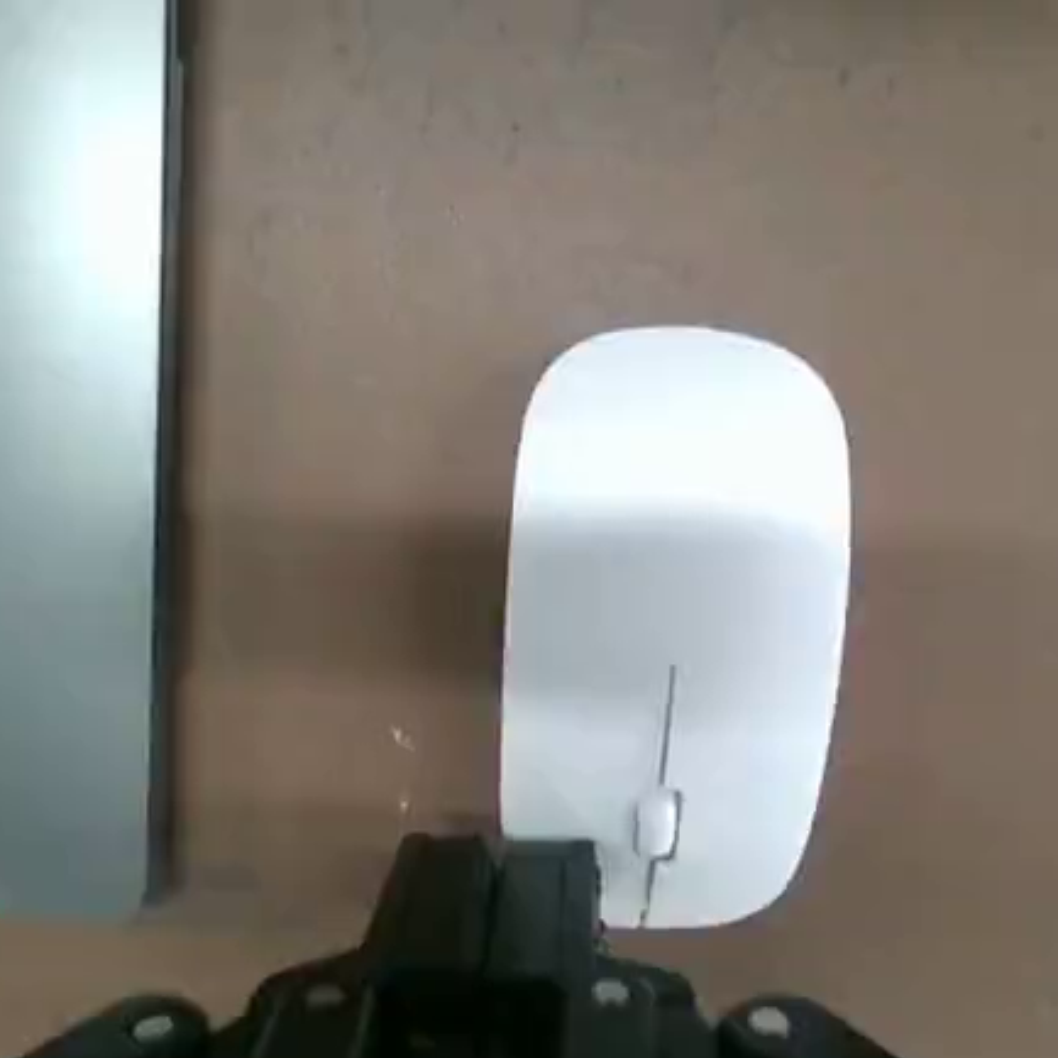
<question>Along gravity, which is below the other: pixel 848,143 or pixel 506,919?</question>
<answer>Pixel 848,143.</answer>
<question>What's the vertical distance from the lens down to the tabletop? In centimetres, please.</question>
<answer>About 17.5 centimeters.</answer>
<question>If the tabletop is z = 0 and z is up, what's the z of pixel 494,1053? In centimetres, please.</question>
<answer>About 7.6 centimeters.</answer>
